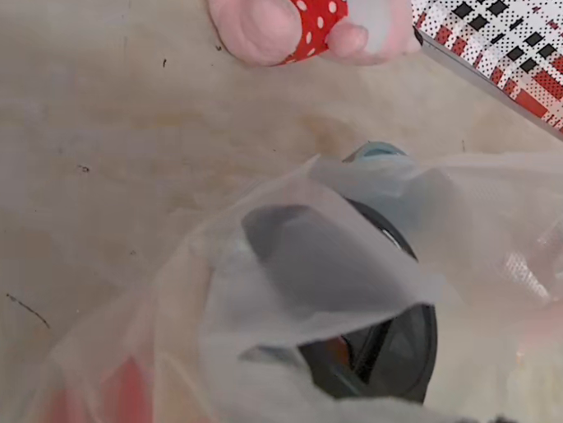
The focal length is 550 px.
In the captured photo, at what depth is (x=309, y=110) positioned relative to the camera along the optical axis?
481 millimetres

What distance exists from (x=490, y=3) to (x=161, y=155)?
0.454m

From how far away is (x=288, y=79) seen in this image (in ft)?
1.577

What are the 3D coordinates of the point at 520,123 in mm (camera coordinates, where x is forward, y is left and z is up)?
(695, -316, 108)

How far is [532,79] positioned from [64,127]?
61.1cm

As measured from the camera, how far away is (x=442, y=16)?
2.188 ft

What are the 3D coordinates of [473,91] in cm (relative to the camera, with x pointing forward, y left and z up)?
(65.2, -23.2, 13.8)

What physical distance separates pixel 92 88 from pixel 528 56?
1.828 ft

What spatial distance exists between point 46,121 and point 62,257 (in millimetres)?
74

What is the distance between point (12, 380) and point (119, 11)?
221 mm

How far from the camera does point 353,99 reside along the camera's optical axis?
0.519m

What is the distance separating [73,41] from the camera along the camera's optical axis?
39.3 cm

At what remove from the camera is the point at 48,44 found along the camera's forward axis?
0.383m

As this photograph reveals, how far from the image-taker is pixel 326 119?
0.487 m

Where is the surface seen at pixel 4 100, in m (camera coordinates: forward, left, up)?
(0.358, 0.136, 0.058)

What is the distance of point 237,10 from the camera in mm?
417

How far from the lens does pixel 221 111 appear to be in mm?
431
